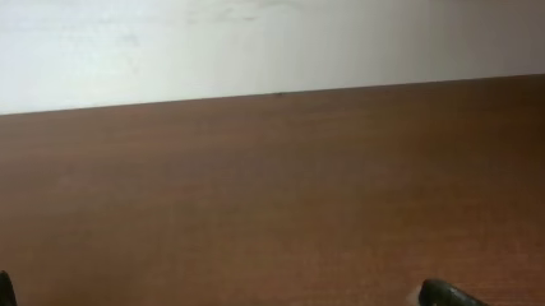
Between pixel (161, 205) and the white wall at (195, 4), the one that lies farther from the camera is the white wall at (195, 4).
